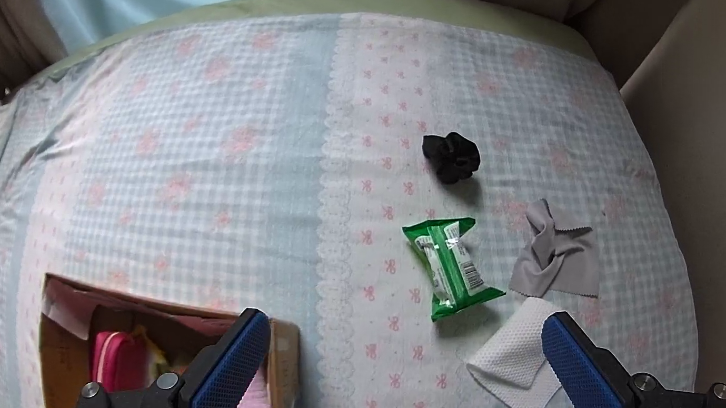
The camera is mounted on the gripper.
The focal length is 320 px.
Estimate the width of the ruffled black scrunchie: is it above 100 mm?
No

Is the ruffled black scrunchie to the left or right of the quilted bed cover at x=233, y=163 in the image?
right

